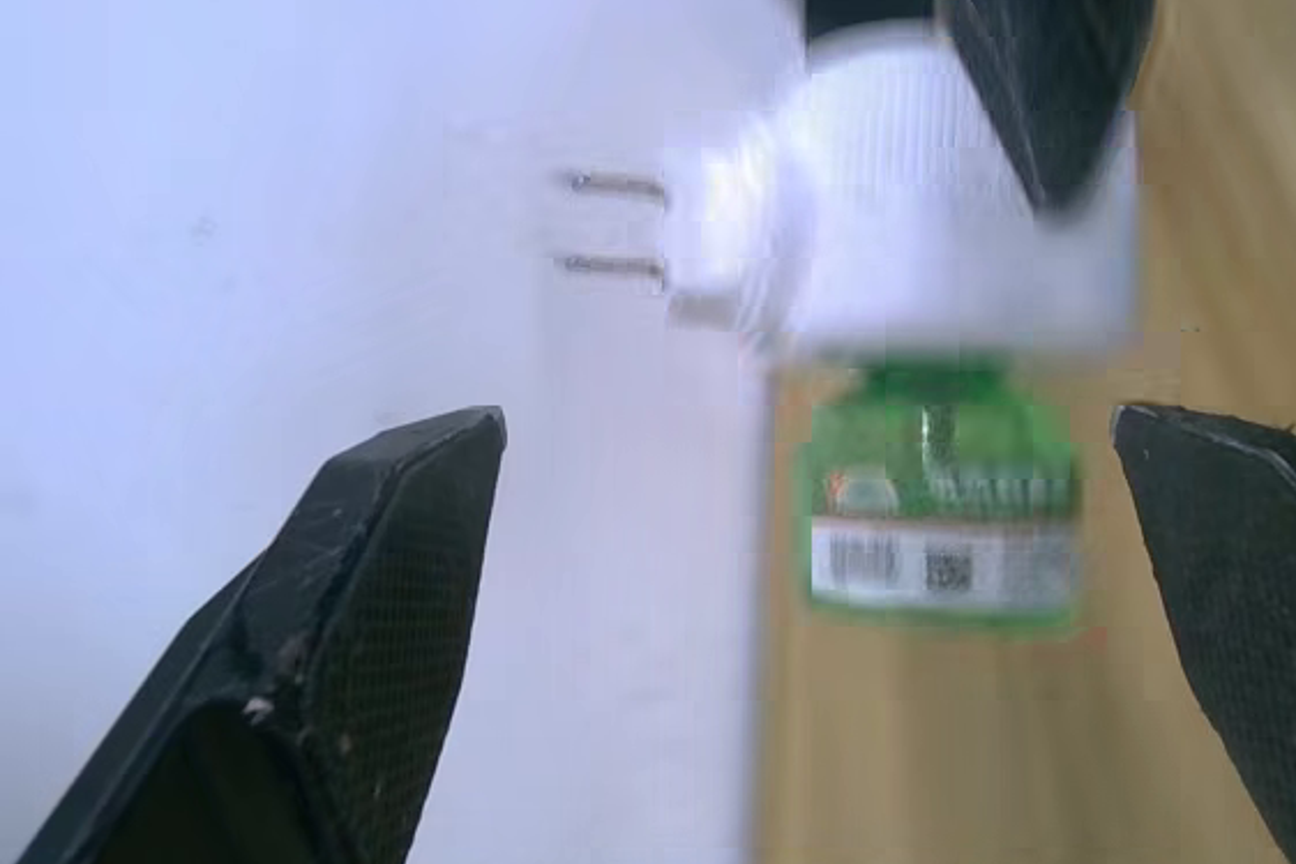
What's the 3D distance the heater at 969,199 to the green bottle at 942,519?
~3.8 centimeters
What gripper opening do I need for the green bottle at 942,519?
~3.4 centimeters
